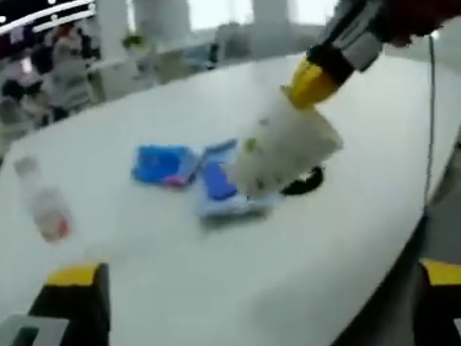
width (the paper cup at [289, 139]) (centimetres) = 5.0
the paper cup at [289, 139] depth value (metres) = 0.180
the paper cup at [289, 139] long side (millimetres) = 89
